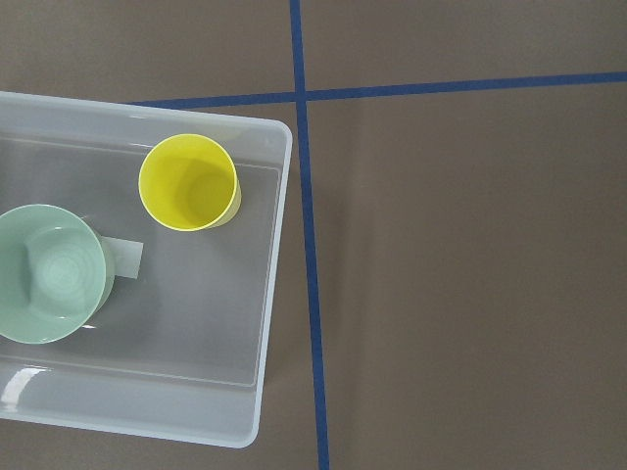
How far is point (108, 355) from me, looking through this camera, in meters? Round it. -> 0.43 m
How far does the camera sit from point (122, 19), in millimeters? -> 449 mm
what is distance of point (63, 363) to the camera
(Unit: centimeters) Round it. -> 43 cm
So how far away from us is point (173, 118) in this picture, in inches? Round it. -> 14 in
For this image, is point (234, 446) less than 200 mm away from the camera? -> nope
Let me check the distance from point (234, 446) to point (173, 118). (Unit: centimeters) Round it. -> 25 cm
